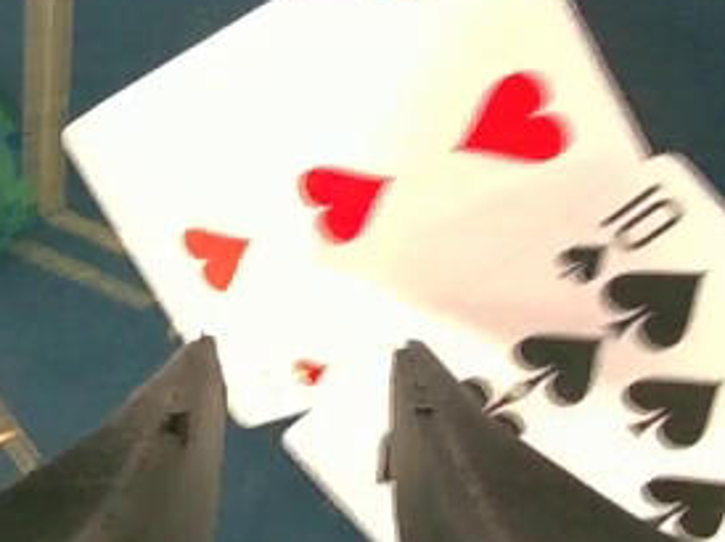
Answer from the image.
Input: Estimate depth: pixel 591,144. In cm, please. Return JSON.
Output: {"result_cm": 14.2}
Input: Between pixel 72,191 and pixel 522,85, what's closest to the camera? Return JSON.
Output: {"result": "pixel 522,85"}
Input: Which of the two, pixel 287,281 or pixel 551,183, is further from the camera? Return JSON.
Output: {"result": "pixel 287,281"}
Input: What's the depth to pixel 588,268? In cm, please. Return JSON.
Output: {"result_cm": 15.1}
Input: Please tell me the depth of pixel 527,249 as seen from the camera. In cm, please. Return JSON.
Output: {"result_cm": 15.3}
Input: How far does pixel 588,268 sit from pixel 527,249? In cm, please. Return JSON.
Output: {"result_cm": 0.9}
